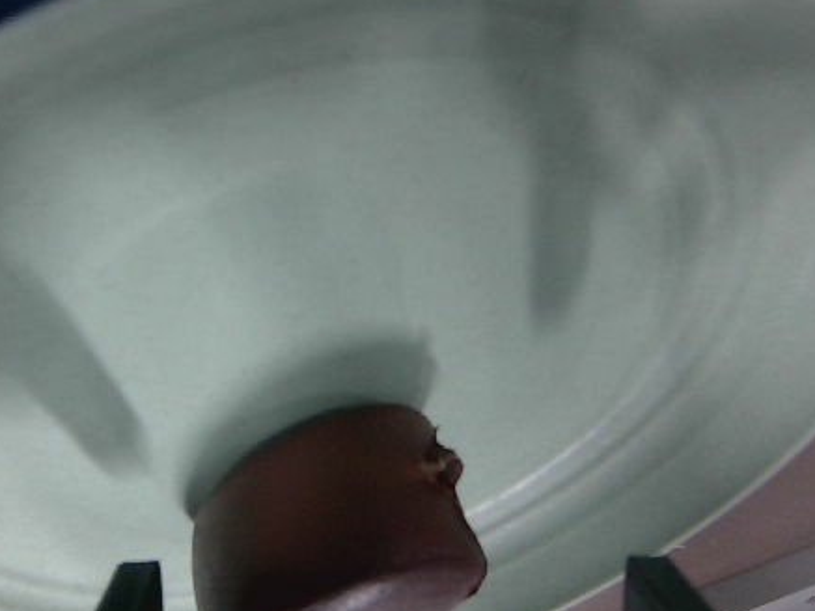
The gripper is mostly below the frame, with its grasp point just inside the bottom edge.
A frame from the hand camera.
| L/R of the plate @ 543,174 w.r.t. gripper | right |
